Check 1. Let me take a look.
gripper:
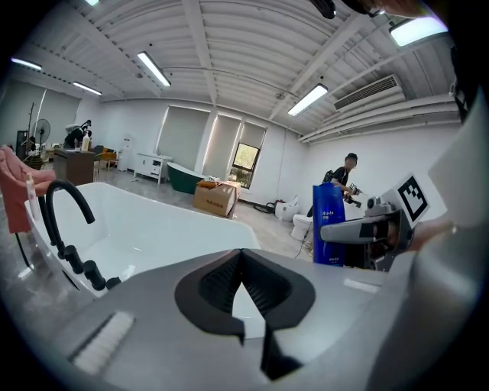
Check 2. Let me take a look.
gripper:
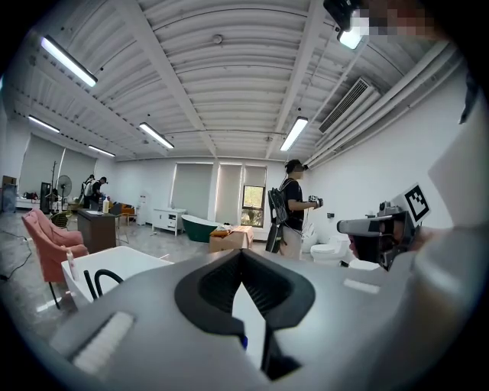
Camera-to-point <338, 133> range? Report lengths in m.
approx. 1.83m
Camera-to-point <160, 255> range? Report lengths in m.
approx. 1.91m
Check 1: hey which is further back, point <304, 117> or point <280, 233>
point <304, 117>
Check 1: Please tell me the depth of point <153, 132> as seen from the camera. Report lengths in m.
approx. 3.06m
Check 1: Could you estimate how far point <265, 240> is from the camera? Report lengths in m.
approx. 1.87m
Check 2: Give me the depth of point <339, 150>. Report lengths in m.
approx. 2.28m
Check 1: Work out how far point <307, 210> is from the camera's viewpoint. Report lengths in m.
approx. 3.09m
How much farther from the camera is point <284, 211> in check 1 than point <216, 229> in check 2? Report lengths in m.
0.67m
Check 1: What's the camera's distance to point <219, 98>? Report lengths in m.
approx. 2.85m
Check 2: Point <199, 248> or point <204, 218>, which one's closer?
point <199, 248>
